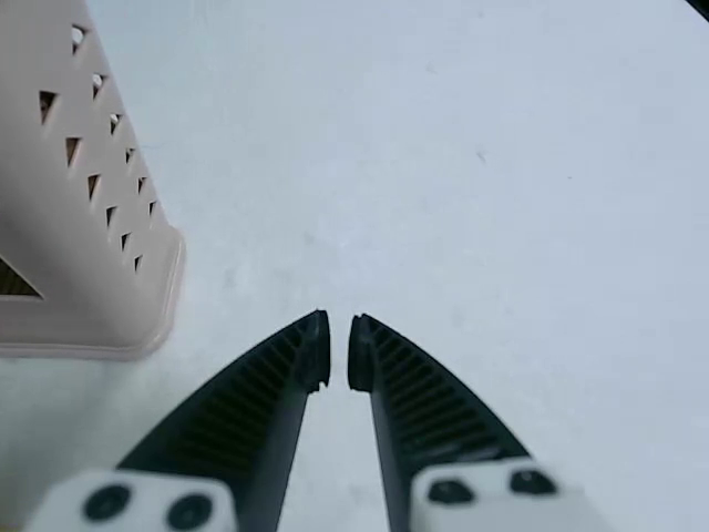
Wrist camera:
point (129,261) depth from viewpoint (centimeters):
18.7
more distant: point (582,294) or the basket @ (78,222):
point (582,294)
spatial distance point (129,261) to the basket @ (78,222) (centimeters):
3.9
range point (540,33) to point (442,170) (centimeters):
15.3
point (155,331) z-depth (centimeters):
22.4
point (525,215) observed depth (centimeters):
27.8
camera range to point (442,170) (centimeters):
29.1
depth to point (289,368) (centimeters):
11.1
